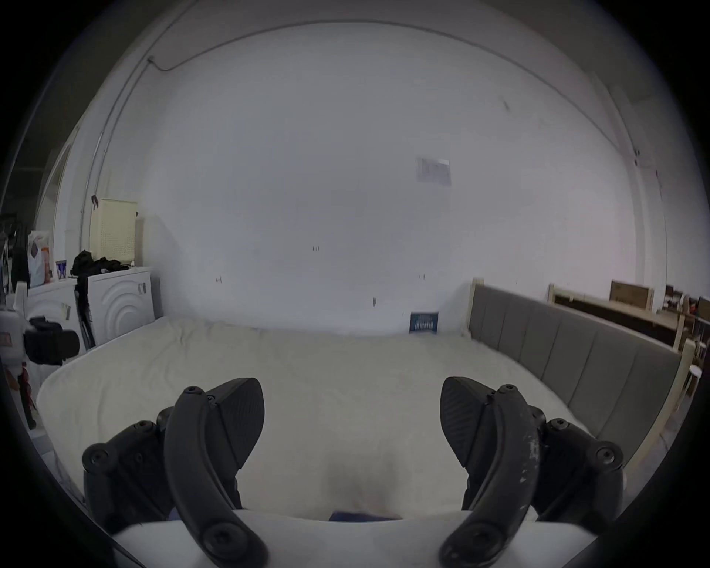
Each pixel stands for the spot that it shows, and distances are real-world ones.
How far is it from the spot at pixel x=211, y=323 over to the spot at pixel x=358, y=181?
47.7 inches

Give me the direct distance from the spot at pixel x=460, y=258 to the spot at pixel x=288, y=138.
50.5 inches

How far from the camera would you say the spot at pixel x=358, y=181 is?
43.4 inches

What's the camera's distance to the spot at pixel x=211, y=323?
42.3 inches

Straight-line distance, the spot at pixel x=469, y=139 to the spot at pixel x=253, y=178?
56.5 inches

